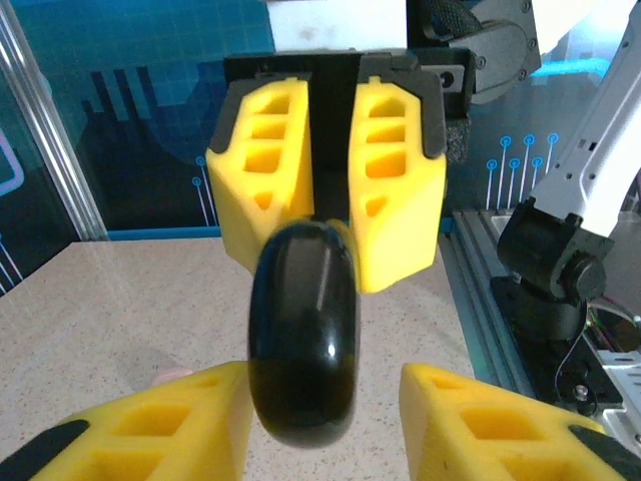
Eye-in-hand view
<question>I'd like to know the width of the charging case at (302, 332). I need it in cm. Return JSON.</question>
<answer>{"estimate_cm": 1.9}</answer>
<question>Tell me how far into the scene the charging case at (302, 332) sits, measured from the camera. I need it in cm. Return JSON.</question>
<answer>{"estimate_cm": 6.4}</answer>
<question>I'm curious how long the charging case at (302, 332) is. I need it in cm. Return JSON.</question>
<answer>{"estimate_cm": 4.2}</answer>
